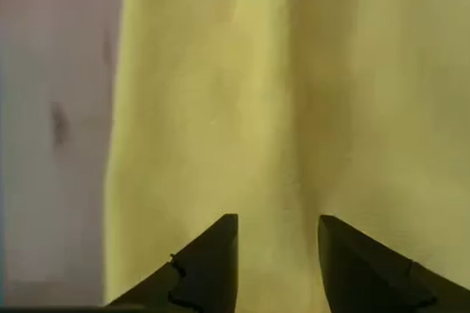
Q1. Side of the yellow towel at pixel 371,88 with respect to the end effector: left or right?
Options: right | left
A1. right

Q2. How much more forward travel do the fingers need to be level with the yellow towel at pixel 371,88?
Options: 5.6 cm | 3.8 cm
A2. 3.8 cm

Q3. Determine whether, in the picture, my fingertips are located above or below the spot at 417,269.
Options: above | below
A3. above

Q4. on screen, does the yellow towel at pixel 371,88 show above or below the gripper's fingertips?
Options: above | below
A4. above

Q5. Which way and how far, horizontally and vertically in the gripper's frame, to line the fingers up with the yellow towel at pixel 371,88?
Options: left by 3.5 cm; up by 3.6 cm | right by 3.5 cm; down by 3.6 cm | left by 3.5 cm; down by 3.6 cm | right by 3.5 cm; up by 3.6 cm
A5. right by 3.5 cm; up by 3.6 cm

